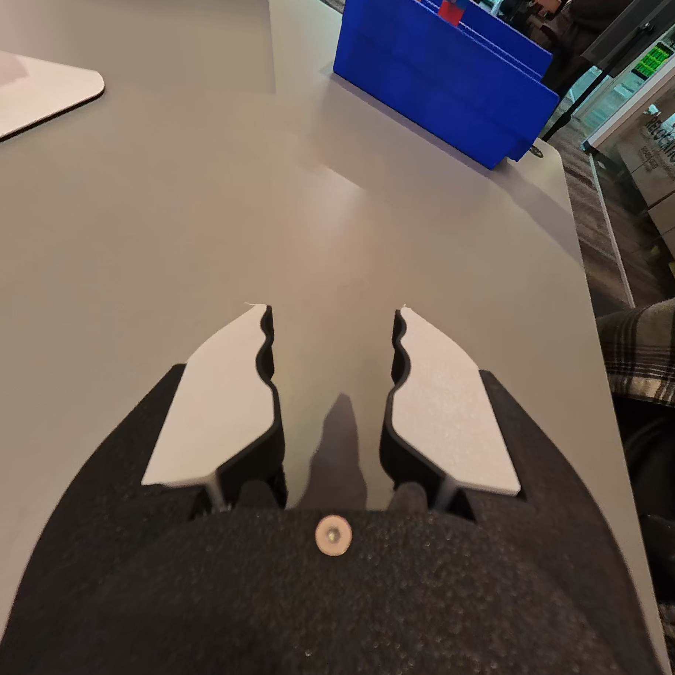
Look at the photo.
what depth is the surface at column 522, row 489 at
A: 0.135 meters B: 0.062 meters C: 0.028 meters
B
is the bare grey bench located at column 174, row 245 further away than 0.13 meters from cam
A: No B: Yes
B
What's the depth to the bin located at column 435, row 91?
A: 0.053 meters B: 0.101 meters C: 0.195 meters D: 0.374 meters
D
Looking at this photo, is the surface at column 654, row 87 or the surface at column 489, row 73 farther from where the picture was taken?
A: the surface at column 489, row 73 B: the surface at column 654, row 87
B
